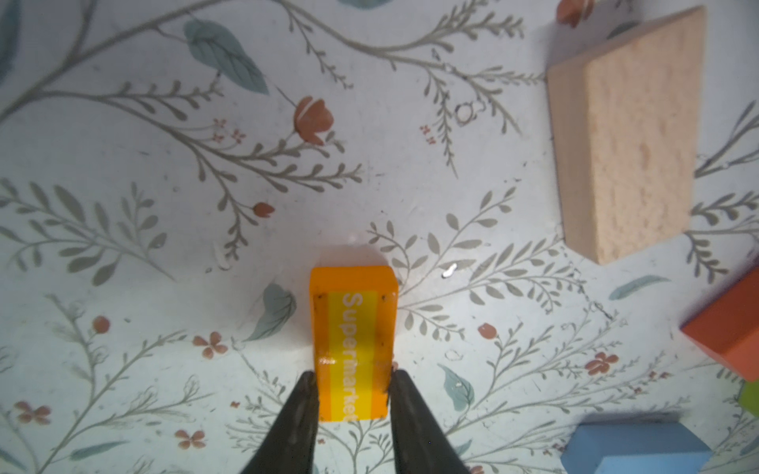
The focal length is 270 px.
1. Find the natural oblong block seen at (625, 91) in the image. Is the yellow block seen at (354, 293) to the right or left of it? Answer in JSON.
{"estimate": "left"}
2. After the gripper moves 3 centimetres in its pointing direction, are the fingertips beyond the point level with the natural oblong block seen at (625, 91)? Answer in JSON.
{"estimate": true}
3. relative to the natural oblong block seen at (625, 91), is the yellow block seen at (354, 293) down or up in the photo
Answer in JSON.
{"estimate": "down"}
